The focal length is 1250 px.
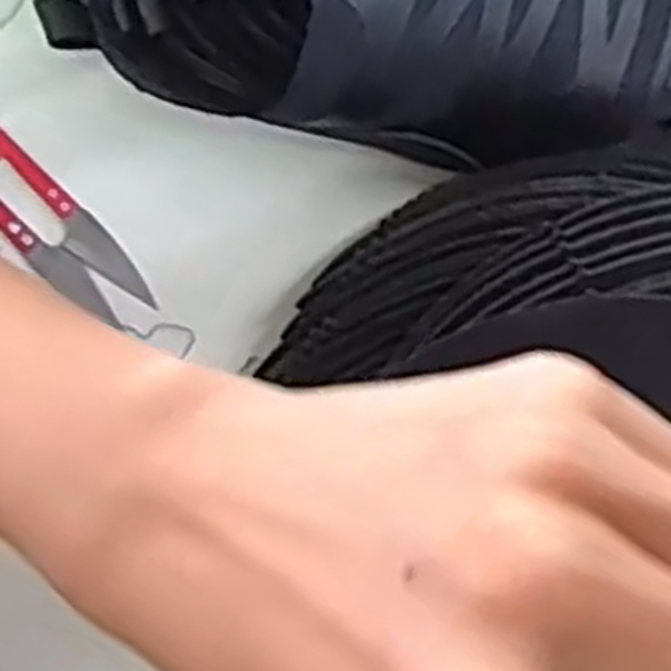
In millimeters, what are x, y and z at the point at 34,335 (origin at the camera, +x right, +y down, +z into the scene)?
(-62, 0, 256)

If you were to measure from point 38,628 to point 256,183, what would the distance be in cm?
16.4

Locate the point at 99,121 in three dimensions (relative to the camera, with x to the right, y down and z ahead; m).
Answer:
(-0.084, -0.076, 0.435)

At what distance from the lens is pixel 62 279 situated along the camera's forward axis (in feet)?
1.378

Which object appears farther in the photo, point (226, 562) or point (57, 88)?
point (57, 88)

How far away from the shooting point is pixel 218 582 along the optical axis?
0.648 ft

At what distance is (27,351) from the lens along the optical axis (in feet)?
0.830

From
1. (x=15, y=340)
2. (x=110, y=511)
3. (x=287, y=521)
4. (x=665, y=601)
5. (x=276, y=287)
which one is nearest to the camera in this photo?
(x=665, y=601)

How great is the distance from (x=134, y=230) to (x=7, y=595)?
12.7 cm

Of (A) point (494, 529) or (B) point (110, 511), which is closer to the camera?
(A) point (494, 529)

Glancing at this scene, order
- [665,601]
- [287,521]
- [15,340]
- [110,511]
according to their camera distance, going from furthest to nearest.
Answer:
1. [15,340]
2. [110,511]
3. [287,521]
4. [665,601]

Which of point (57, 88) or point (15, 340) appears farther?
point (57, 88)

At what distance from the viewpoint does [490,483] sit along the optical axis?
172 mm

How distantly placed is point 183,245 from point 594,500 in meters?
0.273

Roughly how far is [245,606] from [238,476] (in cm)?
2.3

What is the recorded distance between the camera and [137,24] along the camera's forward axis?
36.8cm

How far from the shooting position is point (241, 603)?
19.2 cm

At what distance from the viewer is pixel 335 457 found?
197 millimetres

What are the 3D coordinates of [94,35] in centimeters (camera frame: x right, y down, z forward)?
(-7.4, -9.2, 37.6)

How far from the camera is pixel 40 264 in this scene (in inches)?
16.43

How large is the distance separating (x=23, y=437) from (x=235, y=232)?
0.197m

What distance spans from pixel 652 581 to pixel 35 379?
0.131 meters

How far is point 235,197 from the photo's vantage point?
428 millimetres
